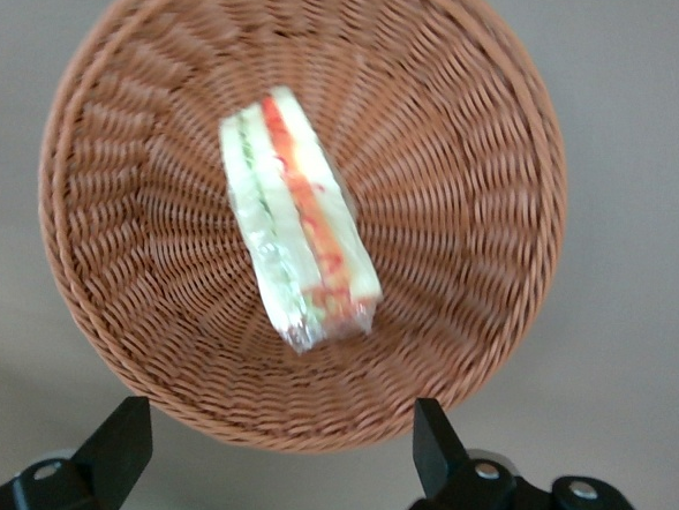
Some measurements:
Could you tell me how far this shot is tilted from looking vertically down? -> 14°
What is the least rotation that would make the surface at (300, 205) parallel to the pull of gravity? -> 54°
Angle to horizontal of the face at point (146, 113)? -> 51°
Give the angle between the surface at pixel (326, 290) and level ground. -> 16°
